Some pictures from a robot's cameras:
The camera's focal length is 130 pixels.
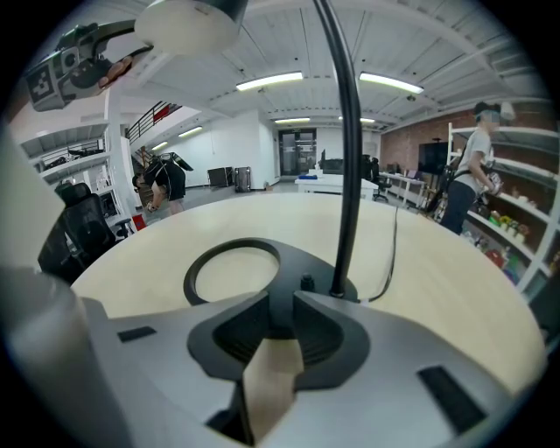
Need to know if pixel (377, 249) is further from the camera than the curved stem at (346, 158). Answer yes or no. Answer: yes
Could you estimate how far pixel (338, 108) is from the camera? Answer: About 326.9 centimetres from the camera.
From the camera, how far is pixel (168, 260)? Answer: Maybe 17.8 centimetres.
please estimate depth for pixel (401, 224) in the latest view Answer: Its depth is about 26.4 centimetres.
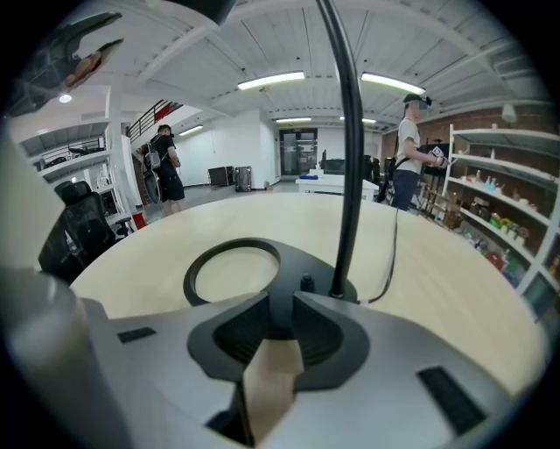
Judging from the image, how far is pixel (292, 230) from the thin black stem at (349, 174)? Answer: 19.8 centimetres or so.
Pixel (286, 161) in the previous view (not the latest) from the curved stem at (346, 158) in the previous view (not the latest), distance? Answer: That's roughly 591.3 centimetres.
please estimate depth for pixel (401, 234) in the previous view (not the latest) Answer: Its depth is about 22.5 centimetres.
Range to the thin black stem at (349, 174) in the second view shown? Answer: The thin black stem at (349, 174) in the second view shown sits about 7.0 centimetres away.
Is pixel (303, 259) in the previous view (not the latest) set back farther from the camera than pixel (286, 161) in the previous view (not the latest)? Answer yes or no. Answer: no
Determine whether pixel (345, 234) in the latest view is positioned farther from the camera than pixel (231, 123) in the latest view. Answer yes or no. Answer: no
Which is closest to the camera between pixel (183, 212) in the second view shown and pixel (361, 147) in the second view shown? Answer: Pretty sure it's pixel (361, 147) in the second view shown.
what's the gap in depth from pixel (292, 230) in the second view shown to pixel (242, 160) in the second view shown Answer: Depth difference is 377.7 centimetres.
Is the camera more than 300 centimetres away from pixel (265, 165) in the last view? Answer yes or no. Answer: yes
